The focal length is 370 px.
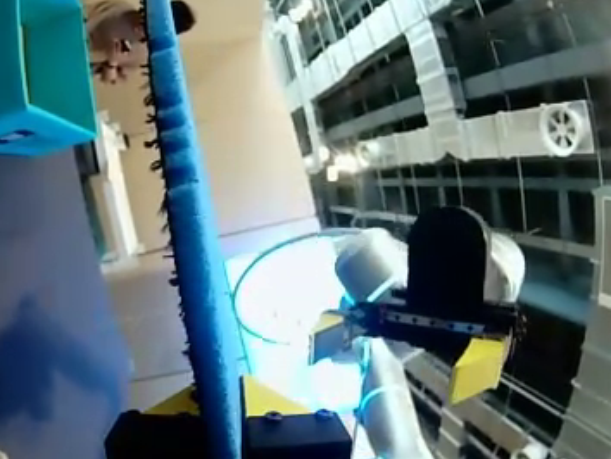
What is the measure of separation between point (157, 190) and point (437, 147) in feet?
13.887

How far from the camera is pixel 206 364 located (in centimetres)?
6.7

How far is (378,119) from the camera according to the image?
20.836ft

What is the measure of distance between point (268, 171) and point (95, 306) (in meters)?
1.773

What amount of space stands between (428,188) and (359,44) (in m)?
2.736

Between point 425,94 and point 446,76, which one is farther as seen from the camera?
point 425,94

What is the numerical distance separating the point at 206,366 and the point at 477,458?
725.5 cm

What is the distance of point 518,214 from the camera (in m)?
4.713

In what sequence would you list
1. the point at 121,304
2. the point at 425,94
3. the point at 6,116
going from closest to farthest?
the point at 6,116
the point at 121,304
the point at 425,94

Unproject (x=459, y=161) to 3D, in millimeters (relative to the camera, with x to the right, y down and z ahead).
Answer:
(2463, -1049, 5325)

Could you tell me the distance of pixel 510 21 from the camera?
3.716 metres

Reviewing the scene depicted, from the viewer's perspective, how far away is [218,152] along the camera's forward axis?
2334mm

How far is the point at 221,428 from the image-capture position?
0.218 feet

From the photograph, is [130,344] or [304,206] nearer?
[130,344]

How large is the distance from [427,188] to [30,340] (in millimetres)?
6353

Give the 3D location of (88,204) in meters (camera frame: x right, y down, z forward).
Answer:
(-1.139, -0.140, 1.691)

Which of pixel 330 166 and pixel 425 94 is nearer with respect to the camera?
pixel 425 94

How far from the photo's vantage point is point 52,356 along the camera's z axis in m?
0.468

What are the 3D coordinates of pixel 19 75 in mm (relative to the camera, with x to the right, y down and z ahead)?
(-266, -156, 249)

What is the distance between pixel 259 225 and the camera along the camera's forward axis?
241.4cm

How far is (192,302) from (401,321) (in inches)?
8.91

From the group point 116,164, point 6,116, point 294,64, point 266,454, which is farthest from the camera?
point 294,64

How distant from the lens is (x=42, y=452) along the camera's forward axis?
32.7 cm
